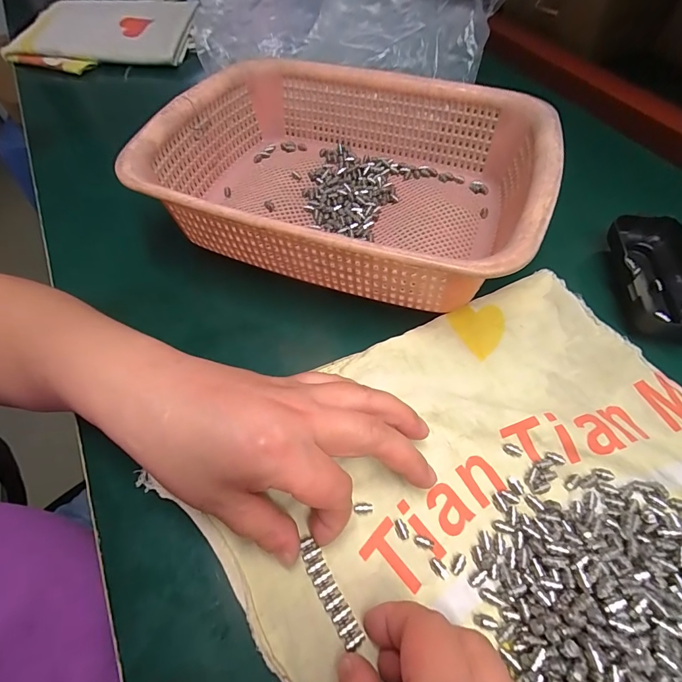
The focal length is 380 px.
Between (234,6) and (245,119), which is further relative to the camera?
(234,6)

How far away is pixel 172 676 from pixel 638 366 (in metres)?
0.32

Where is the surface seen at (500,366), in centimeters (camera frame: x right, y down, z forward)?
(10.8, 1.7, 25.8)

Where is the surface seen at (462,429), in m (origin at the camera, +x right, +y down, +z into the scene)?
(0.075, 0.054, 0.233)

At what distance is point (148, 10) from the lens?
58.1 centimetres

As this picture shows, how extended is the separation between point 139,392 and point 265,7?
1.954 feet

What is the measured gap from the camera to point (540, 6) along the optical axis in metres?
0.51

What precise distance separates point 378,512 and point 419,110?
13.10 inches

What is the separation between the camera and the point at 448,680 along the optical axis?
0.12m

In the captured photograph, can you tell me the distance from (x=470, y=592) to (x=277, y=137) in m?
0.41

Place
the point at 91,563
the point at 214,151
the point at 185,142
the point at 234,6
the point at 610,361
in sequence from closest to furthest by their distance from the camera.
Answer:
the point at 91,563 < the point at 610,361 < the point at 185,142 < the point at 214,151 < the point at 234,6

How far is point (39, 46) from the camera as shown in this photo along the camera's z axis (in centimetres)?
56.8

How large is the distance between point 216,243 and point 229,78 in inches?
6.84

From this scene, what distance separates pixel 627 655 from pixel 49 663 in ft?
0.82

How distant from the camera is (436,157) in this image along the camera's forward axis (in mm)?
362

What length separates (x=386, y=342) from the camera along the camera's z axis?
0.832 ft

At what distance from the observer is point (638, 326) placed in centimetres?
26.2

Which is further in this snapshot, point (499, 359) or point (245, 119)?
point (245, 119)

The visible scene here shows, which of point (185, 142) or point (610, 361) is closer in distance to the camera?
point (610, 361)

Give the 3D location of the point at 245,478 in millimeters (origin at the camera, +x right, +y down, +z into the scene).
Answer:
(-41, 59, 163)

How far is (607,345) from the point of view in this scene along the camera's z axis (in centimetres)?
26.6

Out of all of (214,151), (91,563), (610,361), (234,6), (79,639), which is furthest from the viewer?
(234,6)

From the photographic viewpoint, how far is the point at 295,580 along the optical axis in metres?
0.19
